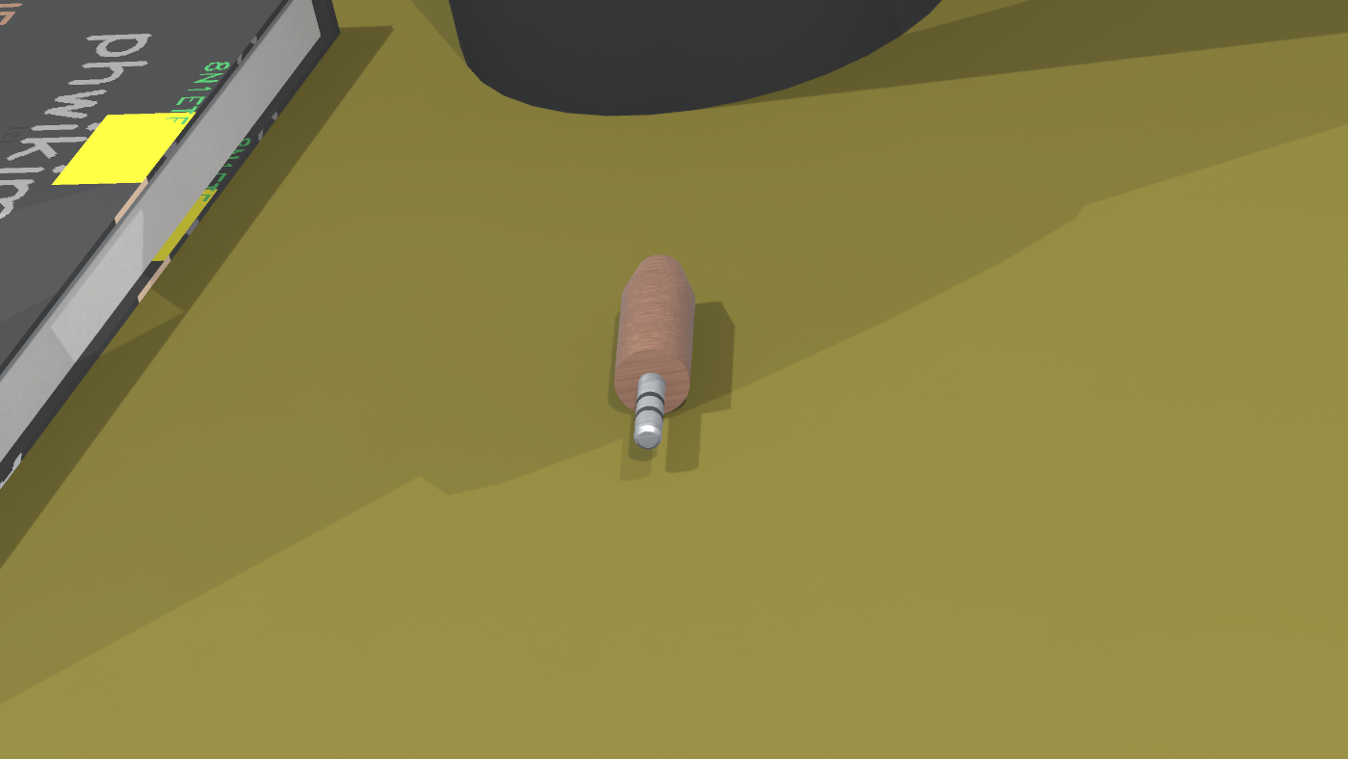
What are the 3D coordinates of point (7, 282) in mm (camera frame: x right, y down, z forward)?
(-90, -13, 714)

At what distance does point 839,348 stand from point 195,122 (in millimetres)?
119

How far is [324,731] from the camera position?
62.7 centimetres

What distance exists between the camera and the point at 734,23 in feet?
2.427

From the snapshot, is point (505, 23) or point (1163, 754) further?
point (505, 23)

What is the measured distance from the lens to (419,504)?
668 mm

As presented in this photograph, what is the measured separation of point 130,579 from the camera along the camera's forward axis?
2.187 ft

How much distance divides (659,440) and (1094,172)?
0.268 ft

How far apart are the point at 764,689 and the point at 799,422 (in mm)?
59

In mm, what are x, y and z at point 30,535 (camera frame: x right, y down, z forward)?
(-83, 20, 681)

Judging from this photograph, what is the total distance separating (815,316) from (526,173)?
0.068 metres

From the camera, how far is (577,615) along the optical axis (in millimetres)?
637

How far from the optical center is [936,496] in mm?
644

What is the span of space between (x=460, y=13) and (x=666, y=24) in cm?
3.9

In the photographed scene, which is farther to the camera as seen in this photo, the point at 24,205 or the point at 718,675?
the point at 24,205

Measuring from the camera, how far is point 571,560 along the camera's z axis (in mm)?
649

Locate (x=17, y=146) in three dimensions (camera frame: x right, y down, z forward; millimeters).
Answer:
(-93, -33, 749)

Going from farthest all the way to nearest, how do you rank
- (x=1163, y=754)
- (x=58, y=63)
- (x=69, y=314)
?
(x=58, y=63)
(x=69, y=314)
(x=1163, y=754)

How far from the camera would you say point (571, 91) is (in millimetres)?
751

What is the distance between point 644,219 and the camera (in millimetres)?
721

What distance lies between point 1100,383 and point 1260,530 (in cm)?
4.3

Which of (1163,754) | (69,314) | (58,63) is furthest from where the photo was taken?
(58,63)
